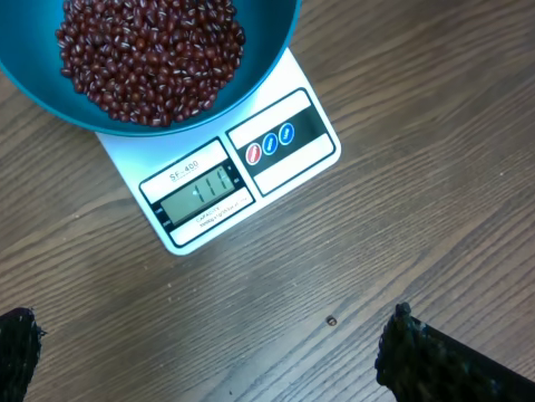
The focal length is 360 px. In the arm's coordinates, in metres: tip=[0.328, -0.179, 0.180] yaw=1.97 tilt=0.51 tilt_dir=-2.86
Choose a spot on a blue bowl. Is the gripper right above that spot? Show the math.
Blue bowl: pixel (18, 22)
Spot straight below the gripper: (199, 256)
Gap right in the picture ≈ -0.108 m
Gap up in the picture ≈ 0.140 m
Picture right, in the arm's axes = (cos(yaw), sin(yaw)) = (cos(1.97), sin(1.97)) = (-0.389, 0.921)
Picture up, in the arm's axes = (-sin(yaw), cos(yaw)) = (-0.921, -0.389)
Move = gap right × picture right + gap up × picture up = -0.108 × (-0.389, 0.921) + 0.140 × (-0.921, -0.389) = (-0.087, -0.154) m
New position = tip + move = (0.328, -0.179) + (-0.087, -0.154) = (0.241, -0.333) m
Length of the move = √((-0.087)² + (-0.154)²) = 0.177 m
Lined up (within 0.02 m)? 0.177 ≥ 0.02, so no
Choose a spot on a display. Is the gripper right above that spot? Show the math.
Display: pixel (211, 188)
Spot straight below the gripper: (199, 256)
Gap right in the picture ≈ 0.007 m
Gap up in the picture ≈ 0.051 m
Picture right, in the arm's axes = (cos(yaw), sin(yaw)) = (cos(1.97), sin(1.97)) = (-0.389, 0.921)
Picture up, in the arm's axes = (-sin(yaw), cos(yaw)) = (-0.921, -0.389)
Move = gap right × picture right + gap up × picture up = 0.007 × (-0.389, 0.921) + 0.051 × (-0.921, -0.389) = (-0.050, -0.013) m
New position = tip + move = (0.328, -0.179) + (-0.050, -0.013) = (0.278, -0.192) m
Length of the move = √((-0.050)² + (-0.013)²) = 0.052 m
Lined up (within 0.02 m)? 0.052 ≥ 0.02, so no
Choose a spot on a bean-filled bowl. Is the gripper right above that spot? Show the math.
Bean-filled bowl: pixel (139, 67)
Spot straight below the gripper: (199, 256)
Gap right in the picture ≈ -0.040 m
Gap up in the picture ≈ 0.121 m
Picture right, in the arm's axes = (cos(yaw), sin(yaw)) = (cos(1.97), sin(1.97)) = (-0.389, 0.921)
Picture up, in the arm's axes = (-sin(yaw), cos(yaw)) = (-0.921, -0.389)
Move = gap right × picture right + gap up × picture up = -0.040 × (-0.389, 0.921) + 0.121 × (-0.921, -0.389) = (-0.096, -0.084) m
New position = tip + move = (0.328, -0.179) + (-0.096, -0.084) = (0.232, -0.263) m
Length of the move = √((-0.096)² + (-0.084)²) = 0.128 m
Lined up (within 0.02 m)? 0.128 ≥ 0.02, so no
